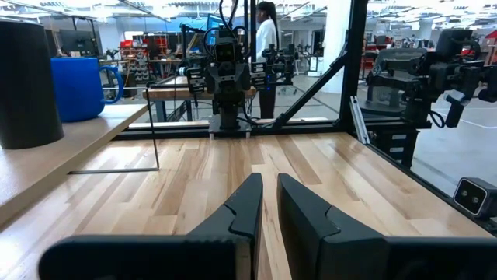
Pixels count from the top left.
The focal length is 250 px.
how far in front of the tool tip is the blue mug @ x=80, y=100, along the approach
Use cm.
28.2 centimeters
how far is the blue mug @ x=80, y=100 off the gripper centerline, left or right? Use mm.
271 millimeters to the left
